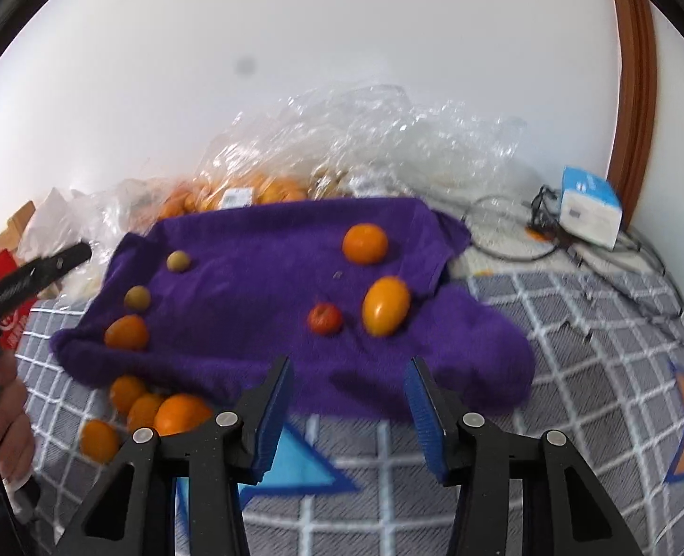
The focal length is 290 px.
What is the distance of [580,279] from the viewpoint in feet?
0.72

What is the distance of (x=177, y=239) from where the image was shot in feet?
1.04

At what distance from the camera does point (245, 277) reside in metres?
0.27

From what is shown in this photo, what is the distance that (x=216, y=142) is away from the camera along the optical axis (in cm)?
36.1

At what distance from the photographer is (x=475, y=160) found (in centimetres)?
32.7

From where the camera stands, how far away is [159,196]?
1.193 feet

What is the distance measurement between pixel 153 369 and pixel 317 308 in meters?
0.12

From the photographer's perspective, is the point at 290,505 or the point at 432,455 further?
the point at 290,505

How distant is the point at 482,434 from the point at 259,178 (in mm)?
380

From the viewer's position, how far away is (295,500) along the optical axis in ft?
0.41

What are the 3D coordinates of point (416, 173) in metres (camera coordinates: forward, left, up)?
(0.331, -0.090, 0.128)

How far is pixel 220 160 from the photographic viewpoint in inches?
14.63

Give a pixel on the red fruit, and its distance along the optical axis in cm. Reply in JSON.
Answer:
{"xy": [325, 318], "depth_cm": 19.6}

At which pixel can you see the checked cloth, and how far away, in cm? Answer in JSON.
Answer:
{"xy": [578, 346], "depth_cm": 16.0}

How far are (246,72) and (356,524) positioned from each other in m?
0.52

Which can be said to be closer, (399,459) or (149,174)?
(399,459)

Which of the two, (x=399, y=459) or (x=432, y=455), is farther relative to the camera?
(x=399, y=459)

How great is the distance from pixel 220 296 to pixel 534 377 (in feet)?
0.86

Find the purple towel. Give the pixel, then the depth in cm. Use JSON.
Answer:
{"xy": [258, 299], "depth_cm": 24.1}

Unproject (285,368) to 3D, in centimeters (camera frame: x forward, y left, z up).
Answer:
(10.2, 2.1, -3.3)
